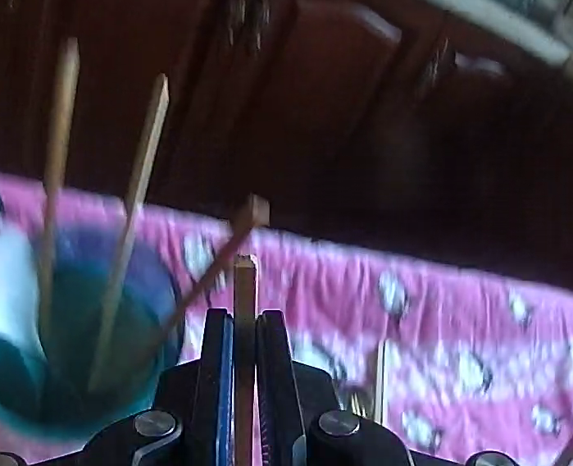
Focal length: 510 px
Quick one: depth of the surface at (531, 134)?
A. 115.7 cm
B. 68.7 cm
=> A
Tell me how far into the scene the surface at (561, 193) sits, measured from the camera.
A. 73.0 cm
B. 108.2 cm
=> B
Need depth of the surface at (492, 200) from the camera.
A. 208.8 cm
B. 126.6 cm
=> B
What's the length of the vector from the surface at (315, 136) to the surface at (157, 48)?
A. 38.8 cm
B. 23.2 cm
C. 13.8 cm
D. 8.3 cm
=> A
